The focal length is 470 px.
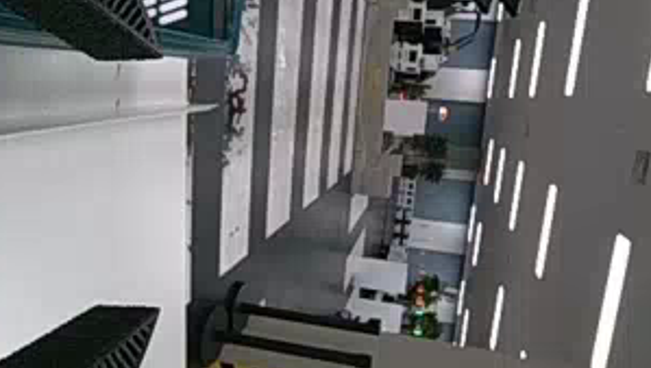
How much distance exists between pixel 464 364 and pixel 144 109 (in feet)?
9.078

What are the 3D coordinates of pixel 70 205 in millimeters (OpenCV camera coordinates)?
(-236, 20, 437)

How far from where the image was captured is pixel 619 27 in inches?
177.00

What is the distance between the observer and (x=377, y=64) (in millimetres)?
7053

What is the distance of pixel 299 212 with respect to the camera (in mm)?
4159

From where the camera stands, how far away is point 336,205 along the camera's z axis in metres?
5.806

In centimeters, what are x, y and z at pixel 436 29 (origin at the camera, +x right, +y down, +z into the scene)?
(218.1, -304.0, 923.0)

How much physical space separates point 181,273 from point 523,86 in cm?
941.1

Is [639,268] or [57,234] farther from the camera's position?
[639,268]

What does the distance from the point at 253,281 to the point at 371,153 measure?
14.132ft

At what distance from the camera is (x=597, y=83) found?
4890mm

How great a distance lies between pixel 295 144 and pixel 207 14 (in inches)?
134.14

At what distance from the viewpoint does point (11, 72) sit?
36.5 centimetres

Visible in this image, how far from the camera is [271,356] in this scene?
8.867 ft

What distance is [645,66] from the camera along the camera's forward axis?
3814 mm

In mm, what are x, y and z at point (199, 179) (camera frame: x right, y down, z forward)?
(-606, -21, 2274)

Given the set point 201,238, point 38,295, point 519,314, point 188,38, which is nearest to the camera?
point 188,38

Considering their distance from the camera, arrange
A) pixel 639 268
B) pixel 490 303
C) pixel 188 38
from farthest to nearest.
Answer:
pixel 490 303
pixel 639 268
pixel 188 38

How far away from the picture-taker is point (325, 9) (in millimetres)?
4146

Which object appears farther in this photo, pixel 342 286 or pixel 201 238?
pixel 342 286

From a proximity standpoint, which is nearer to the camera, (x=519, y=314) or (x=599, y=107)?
(x=599, y=107)

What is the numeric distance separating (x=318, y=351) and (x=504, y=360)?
1248 mm

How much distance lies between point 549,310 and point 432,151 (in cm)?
876.3
